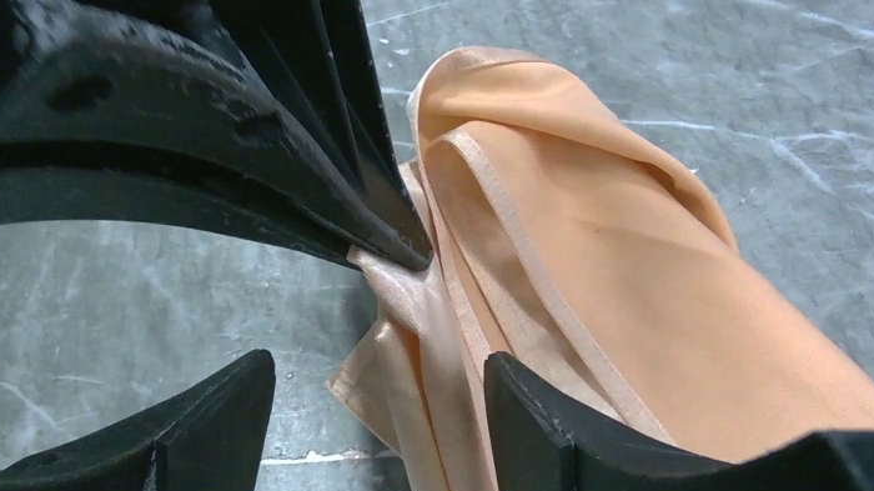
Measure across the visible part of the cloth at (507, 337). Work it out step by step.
Actual size ≈ 14.6 cm
Endpoints: (362, 420), (725, 215)
Apparent size = sqrt((725 - 362)^2 + (420 - 215)^2) = 417 px
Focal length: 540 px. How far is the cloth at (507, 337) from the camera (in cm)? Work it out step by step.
Distance = focal length * actual size / apparent size = 540 * 14.6 / 417 = 18.9 cm
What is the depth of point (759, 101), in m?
0.221
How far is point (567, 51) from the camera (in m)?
0.249
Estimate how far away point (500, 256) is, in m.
0.193
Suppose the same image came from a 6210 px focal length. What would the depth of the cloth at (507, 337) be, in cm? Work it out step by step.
Distance = focal length * actual size / apparent size = 6210 * 14.6 / 417 = 217.4 cm
